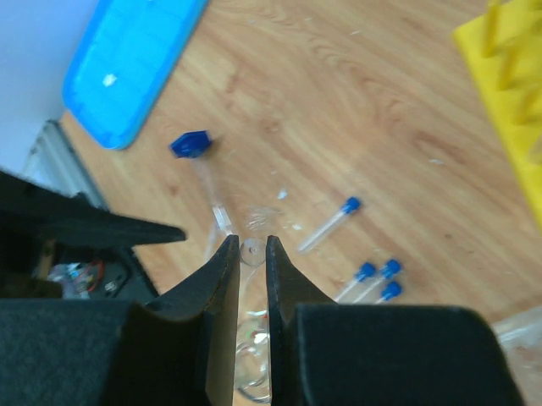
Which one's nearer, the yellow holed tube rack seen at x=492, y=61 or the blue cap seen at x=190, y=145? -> the yellow holed tube rack
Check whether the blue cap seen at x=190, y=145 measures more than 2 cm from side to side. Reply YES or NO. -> YES
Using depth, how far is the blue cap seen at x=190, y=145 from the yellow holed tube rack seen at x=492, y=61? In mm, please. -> approximately 319 mm
